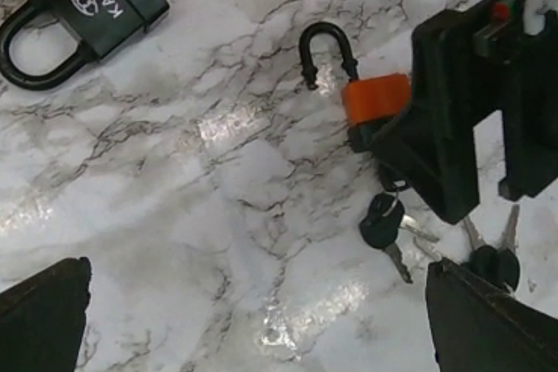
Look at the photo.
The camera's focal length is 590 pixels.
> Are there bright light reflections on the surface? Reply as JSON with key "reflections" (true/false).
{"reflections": true}
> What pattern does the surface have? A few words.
grey-veined marble pattern
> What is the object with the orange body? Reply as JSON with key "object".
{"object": "padlock"}
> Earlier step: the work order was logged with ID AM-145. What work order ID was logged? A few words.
AM-145
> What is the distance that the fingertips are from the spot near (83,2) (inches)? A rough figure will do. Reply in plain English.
Roughly 8 in.
